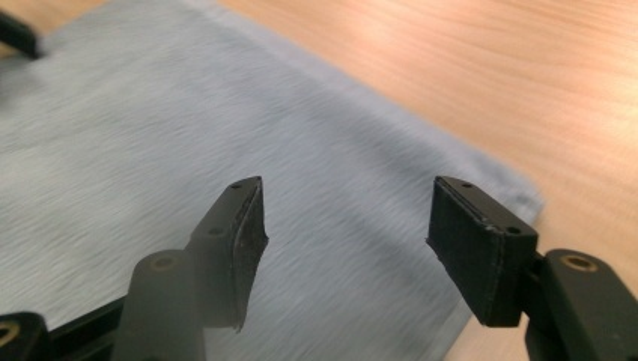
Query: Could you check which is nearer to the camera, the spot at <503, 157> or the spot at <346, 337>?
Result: the spot at <346, 337>
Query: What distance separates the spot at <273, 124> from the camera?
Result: 186 millimeters
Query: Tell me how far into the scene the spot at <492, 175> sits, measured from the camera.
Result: 156 millimeters
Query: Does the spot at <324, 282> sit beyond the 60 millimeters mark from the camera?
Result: yes
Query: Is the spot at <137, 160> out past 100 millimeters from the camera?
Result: yes
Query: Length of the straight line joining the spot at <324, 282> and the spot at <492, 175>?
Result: 95 millimeters
